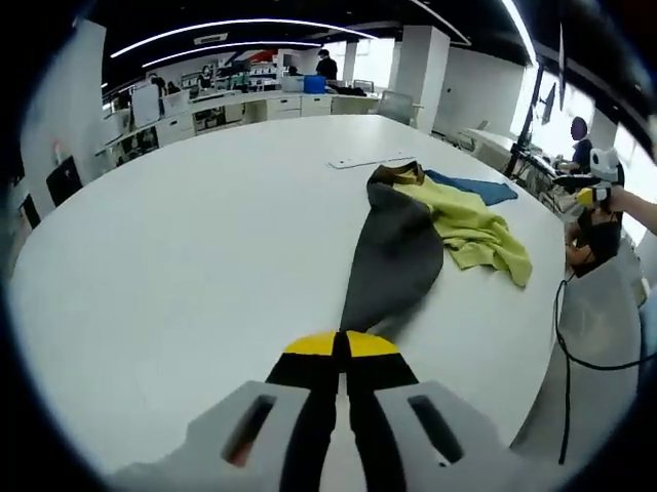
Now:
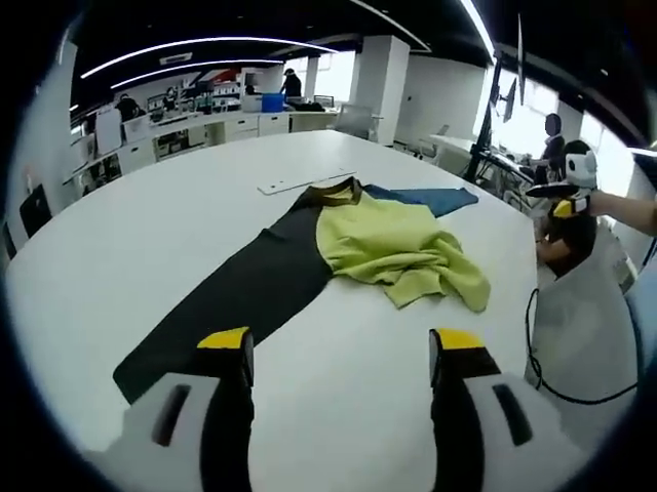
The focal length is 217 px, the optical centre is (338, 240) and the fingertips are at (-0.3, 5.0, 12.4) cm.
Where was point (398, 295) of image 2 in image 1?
[461, 259]
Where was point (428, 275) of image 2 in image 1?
[485, 249]
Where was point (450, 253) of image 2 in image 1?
[503, 234]
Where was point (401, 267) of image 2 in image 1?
[464, 238]
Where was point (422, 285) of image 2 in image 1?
[480, 256]
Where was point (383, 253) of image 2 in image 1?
[449, 227]
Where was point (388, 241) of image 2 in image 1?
[452, 218]
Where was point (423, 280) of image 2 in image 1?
[481, 252]
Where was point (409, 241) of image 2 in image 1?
[470, 220]
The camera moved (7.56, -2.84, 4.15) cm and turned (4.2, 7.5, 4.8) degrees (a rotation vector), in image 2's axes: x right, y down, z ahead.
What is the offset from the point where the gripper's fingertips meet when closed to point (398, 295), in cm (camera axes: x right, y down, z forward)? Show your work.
Match in image 1: (461, 259)
Lens distortion: too large to triangulate
Estimated depth ≈ 26.6 cm
Right of the camera ≈ 7.7 cm
Down from the camera ≈ 7.1 cm
From the fingertips = (right, down, depth) − fingertips = (7.7, 7.1, 26.6) − (-0.3, 5.0, 12.4) = (8.0, 2.1, 14.2) cm
Between the fingers? no
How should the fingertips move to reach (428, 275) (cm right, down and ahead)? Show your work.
Match in image 1: (485, 249)
Lens distortion: too large to triangulate
Estimated depth ≈ 27.5 cm
Right of the camera ≈ 12.3 cm
Down from the camera ≈ 4.8 cm
From the fingertips = (right, down, depth) − fingertips = (12.3, 4.8, 27.5) − (-0.3, 5.0, 12.4) = (12.6, -0.2, 15.1) cm
Between the fingers? no
